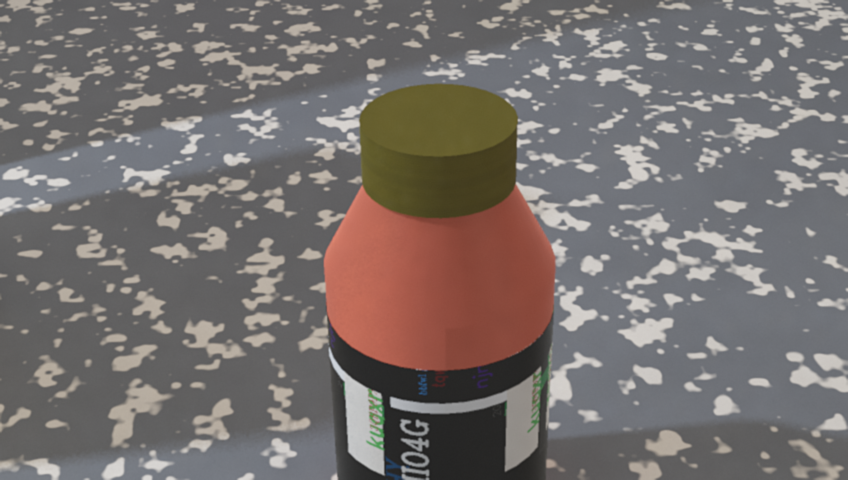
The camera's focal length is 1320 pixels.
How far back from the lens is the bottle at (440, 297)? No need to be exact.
~247 mm.

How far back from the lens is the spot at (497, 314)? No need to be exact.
~249 mm.

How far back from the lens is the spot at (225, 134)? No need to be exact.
~468 mm.

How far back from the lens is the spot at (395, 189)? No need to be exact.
~244 mm.

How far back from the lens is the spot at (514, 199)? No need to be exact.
~254 mm.

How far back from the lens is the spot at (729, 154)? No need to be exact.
~450 mm.

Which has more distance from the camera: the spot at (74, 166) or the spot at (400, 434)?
The spot at (74, 166).

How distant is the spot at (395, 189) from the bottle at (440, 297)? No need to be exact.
~22 mm.

